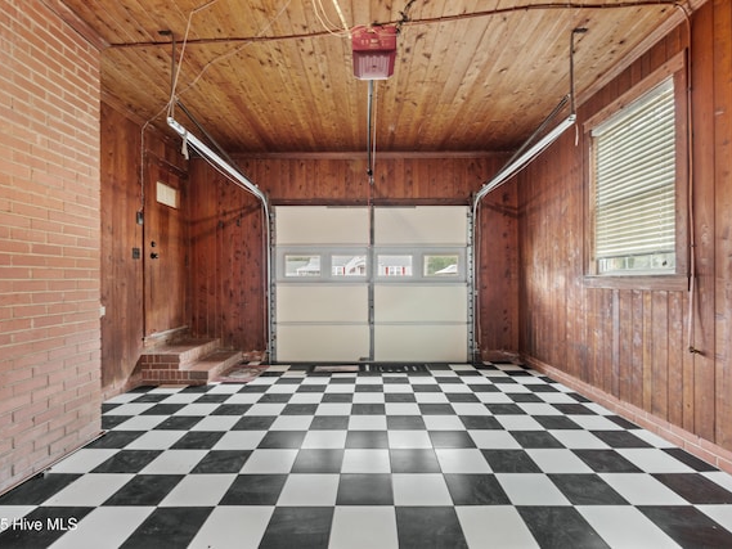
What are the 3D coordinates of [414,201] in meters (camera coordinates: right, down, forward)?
(0.74, -1.10, 5.12)

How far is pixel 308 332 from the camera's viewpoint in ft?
16.7

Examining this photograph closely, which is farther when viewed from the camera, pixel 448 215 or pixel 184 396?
pixel 448 215

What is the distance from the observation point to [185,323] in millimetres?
5129

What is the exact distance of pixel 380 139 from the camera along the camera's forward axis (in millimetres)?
4696

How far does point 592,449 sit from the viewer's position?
2.38m

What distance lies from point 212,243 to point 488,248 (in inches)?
163

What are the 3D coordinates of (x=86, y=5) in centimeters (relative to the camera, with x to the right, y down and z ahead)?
(-192, -185, 240)

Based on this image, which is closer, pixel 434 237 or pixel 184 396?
pixel 184 396

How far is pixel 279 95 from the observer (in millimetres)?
3596

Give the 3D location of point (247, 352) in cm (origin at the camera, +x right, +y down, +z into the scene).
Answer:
(-176, 117, 515)

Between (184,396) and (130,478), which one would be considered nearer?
(130,478)

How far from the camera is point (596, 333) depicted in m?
3.35

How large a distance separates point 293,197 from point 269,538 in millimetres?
4362

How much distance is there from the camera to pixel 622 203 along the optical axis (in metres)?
3.03

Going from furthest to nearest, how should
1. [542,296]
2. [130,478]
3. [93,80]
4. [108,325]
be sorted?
[542,296], [108,325], [93,80], [130,478]

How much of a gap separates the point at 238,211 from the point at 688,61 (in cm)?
507

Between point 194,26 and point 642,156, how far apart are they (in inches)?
145

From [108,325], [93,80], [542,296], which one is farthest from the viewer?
[542,296]

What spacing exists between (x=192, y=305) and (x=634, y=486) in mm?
5326

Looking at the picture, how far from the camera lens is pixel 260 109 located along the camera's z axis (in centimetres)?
390

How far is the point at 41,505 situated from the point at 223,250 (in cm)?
374

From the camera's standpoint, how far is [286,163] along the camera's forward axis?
205 inches
